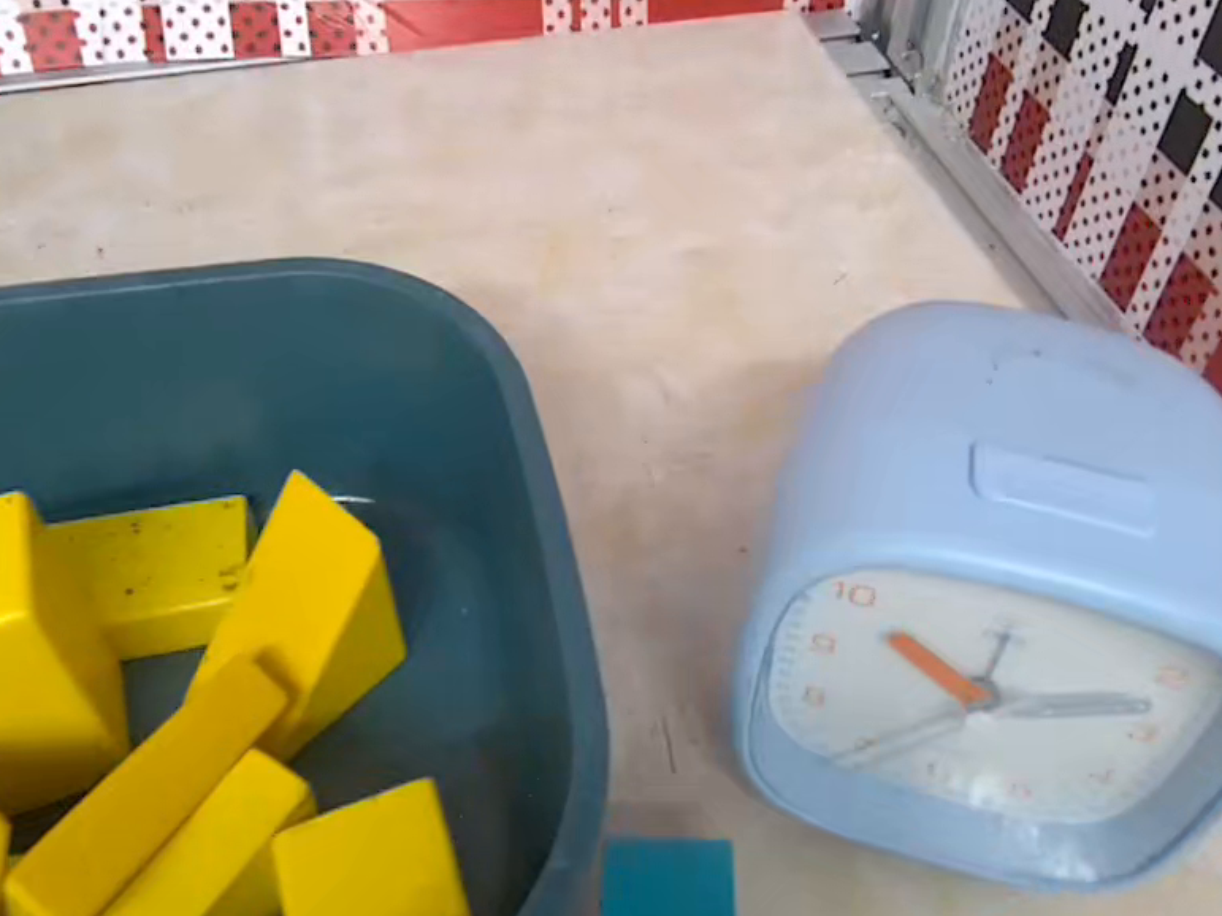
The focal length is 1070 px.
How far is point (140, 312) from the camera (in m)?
0.229
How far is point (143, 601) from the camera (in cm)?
23.8
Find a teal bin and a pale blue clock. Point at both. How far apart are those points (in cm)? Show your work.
Teal bin: pixel (126, 392), depth: about 23.9 cm
Pale blue clock: pixel (1013, 669), depth: about 19.1 cm
Offset across the image: about 19.0 cm
Depth offset = 23.9 - 19.1 = 4.8 cm
Total distance = sqrt(offset across the image^2 + depth offset^2) = sqrt(19.0^2 + 4.8^2) = 19.6 cm
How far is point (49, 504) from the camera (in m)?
0.251
